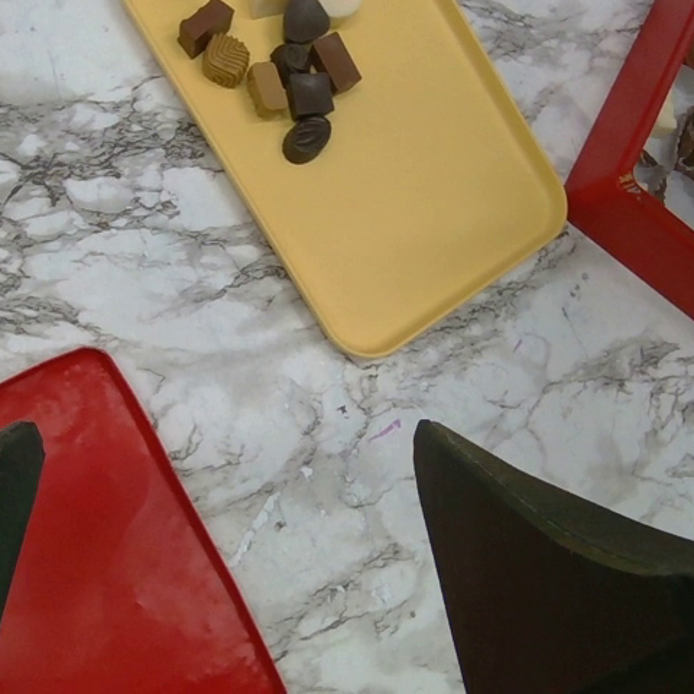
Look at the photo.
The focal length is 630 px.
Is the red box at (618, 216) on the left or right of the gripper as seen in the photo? right
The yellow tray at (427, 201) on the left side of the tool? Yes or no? no
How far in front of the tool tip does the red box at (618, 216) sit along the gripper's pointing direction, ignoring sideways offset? 0.275 metres
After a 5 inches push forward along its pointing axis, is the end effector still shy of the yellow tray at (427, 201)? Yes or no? yes
